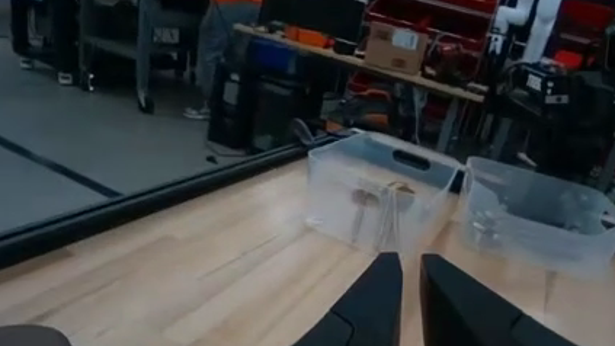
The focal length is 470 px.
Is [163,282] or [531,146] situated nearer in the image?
[163,282]

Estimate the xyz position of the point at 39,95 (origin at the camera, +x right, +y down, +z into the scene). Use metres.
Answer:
(-1.825, -0.530, 3.545)

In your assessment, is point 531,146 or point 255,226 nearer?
point 255,226

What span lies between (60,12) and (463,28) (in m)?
3.09

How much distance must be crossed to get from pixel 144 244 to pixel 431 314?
391 mm

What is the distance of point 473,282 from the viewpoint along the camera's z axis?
3.28 inches

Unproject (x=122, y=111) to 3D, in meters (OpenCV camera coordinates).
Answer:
(-1.292, -0.433, 3.574)

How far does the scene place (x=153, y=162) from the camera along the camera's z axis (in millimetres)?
2828

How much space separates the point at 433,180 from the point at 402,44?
2.25 metres

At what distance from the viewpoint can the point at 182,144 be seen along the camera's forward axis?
318.0cm

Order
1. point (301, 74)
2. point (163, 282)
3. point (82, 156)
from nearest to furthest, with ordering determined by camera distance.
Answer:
point (163, 282) < point (82, 156) < point (301, 74)

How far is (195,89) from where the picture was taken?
437.8 centimetres

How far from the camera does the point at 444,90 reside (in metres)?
2.67

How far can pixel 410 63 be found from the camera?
2.80 metres

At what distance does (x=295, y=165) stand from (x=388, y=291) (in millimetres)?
633

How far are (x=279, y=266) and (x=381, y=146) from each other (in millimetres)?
332

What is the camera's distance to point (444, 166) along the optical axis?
2.237 feet

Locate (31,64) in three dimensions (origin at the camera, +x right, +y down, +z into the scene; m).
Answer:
(-2.216, -0.871, 4.190)

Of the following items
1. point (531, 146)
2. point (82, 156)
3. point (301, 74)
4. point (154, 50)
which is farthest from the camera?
point (154, 50)

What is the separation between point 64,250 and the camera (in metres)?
0.41

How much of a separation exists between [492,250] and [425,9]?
3.86 metres

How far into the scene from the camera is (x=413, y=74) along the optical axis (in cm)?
282.2

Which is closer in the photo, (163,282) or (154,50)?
(163,282)
